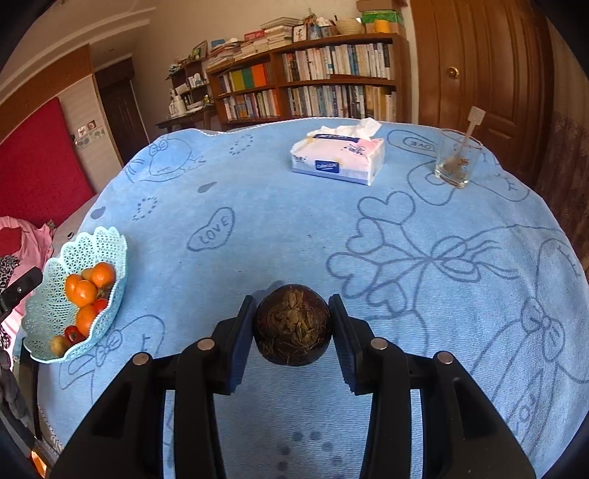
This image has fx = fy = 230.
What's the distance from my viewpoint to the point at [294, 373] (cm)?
Depth: 14.5cm.
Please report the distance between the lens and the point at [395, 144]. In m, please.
Around 0.376m.
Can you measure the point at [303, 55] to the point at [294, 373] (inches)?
About 60.8in apart.
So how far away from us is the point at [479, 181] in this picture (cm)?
The point at [479, 181] sits about 27.0cm away.
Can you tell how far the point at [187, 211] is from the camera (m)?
0.318m, roughly.
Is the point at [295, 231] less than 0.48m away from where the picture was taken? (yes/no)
yes
